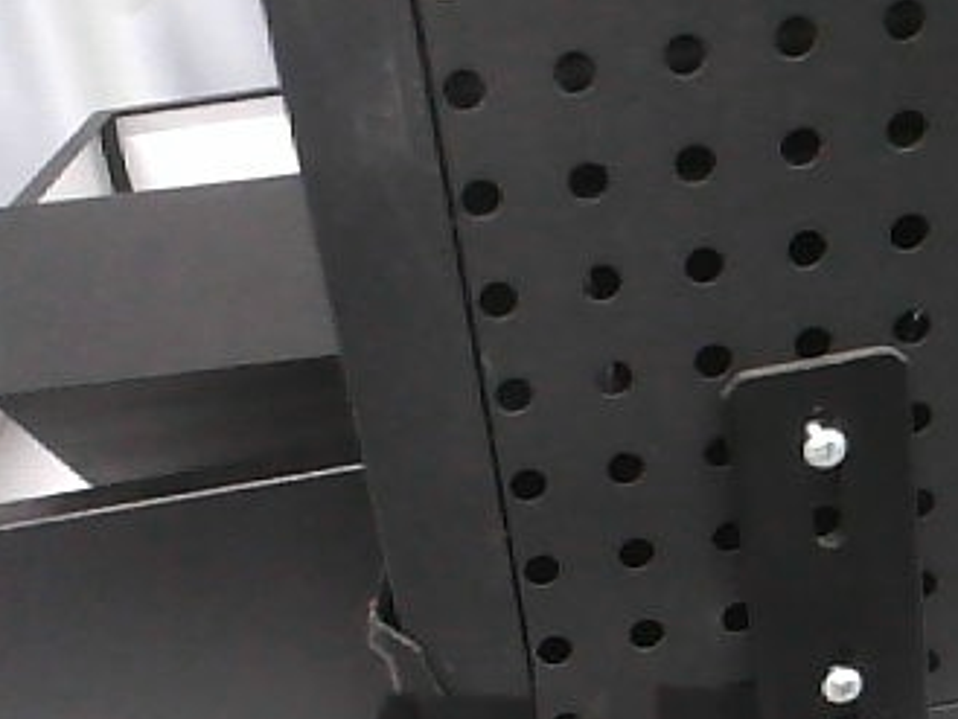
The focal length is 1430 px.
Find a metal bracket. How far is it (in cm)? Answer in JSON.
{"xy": [816, 426], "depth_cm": 22.9}
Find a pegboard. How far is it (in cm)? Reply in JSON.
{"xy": [810, 71], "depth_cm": 20.8}
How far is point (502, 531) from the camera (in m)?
0.232
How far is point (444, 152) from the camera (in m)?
0.206
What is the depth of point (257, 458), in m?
0.268
